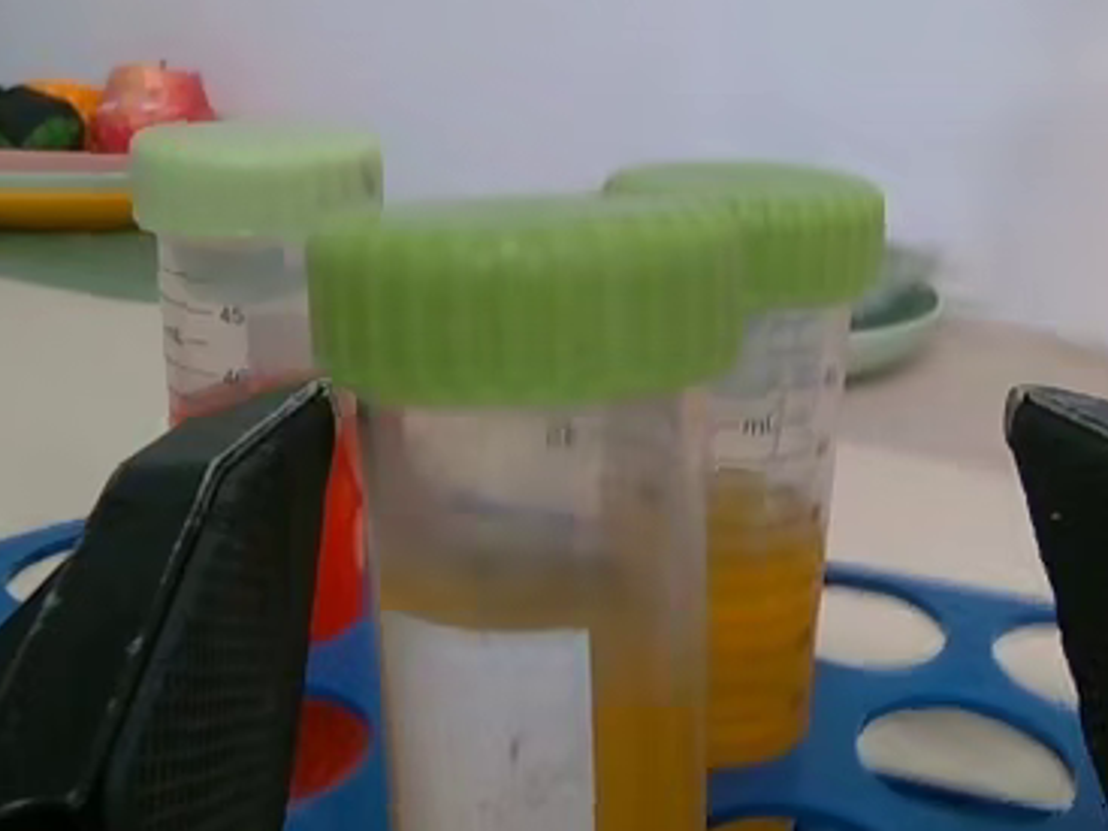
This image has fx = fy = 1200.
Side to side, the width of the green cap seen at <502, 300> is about 0.5 inches.
